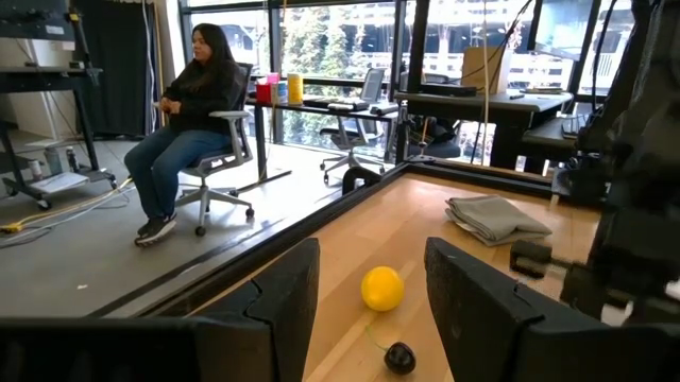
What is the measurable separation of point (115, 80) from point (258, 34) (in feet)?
5.231

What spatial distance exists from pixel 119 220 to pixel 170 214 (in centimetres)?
53.4

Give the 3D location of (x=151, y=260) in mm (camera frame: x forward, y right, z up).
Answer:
(1883, -1055, -363)

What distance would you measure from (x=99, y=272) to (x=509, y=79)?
6.863 feet

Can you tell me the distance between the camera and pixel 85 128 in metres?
2.770

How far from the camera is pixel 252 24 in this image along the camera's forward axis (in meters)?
3.530

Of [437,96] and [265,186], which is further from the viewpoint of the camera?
[265,186]

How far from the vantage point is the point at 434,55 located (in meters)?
3.008

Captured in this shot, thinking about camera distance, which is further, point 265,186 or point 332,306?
point 265,186

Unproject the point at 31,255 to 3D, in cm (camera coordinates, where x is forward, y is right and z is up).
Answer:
(188.3, -172.4, -33.5)

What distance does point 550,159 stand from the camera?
36.02 inches

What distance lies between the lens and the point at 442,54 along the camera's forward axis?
2.976 metres

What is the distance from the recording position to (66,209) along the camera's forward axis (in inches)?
95.63

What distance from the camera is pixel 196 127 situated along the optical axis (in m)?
2.004

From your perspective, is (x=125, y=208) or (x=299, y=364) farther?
(x=125, y=208)

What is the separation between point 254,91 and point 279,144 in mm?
1303

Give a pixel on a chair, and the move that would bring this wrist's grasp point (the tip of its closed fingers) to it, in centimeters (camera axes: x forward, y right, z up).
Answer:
[221, 160], offset (204.1, -77.0, 23.2)

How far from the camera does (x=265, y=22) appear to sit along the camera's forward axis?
11.449 ft
